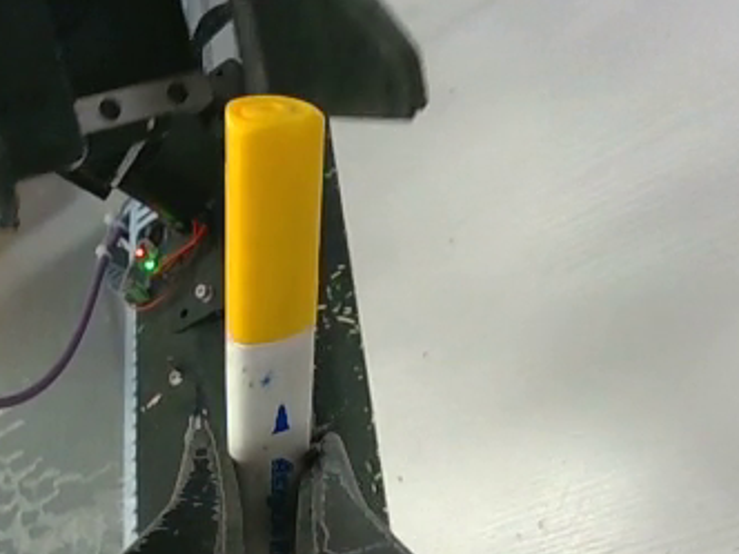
Q: Tell me the distance from the viewpoint to the point at x=590, y=30. Give it in centimetres.
A: 43.7
Q: What depth does the camera see the point at x=530, y=127 at? Give it in centimetres.
A: 43.2
Q: How far away from the viewer does the point at x=243, y=430 sit? Give it in centimetres.
A: 11.9
Q: Which sits further from the lens, the point at x=513, y=483 or the point at x=292, y=85?
A: point at x=513, y=483
Q: I need the actual distance from the point at x=390, y=354 to the point at x=14, y=408, not the on-screen one. Give it in centimetres.
A: 32.2
